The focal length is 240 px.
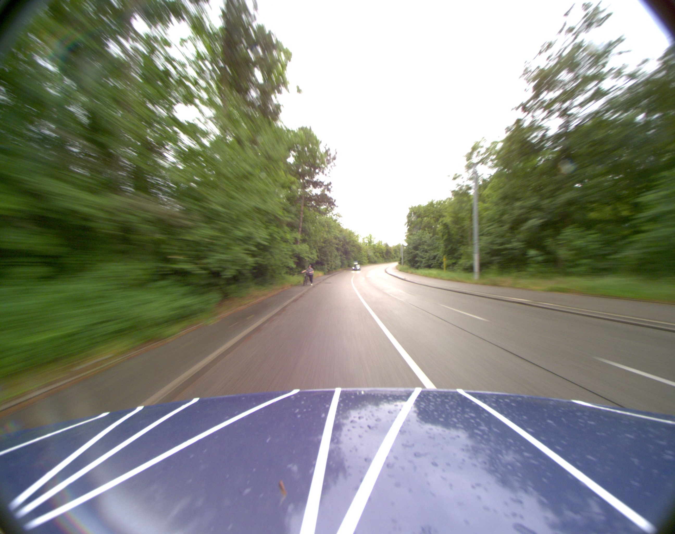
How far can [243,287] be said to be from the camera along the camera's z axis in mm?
10753

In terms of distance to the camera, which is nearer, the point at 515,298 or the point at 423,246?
the point at 515,298

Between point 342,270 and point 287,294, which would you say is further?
point 342,270

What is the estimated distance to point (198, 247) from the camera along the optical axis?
20.6 feet

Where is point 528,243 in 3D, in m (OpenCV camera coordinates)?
(12.82, -1.78, 16.03)

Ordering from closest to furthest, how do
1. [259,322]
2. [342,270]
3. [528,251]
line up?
[259,322]
[528,251]
[342,270]

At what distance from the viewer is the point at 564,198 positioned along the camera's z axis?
43.7 feet

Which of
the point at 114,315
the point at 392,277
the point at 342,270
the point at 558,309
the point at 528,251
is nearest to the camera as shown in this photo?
the point at 114,315

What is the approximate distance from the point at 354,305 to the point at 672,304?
9.88 meters

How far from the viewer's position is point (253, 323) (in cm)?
656

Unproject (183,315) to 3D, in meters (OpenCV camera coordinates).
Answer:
(-3.74, 1.10, 5.70)

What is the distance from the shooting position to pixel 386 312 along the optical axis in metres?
8.43

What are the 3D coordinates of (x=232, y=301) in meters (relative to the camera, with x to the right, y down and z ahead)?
(-4.27, 1.28, 9.54)

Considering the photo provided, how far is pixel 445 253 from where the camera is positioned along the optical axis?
3365 cm

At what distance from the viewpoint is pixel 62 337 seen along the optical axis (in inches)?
124

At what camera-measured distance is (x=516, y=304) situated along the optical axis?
9.37m

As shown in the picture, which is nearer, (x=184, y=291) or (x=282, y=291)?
(x=184, y=291)

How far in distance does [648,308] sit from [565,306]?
1.89 m

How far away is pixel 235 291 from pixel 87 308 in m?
6.12

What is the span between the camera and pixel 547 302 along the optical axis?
906 cm

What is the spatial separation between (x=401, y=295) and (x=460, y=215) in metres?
24.3

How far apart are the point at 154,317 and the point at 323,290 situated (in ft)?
40.7

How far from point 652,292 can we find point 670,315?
2211 millimetres
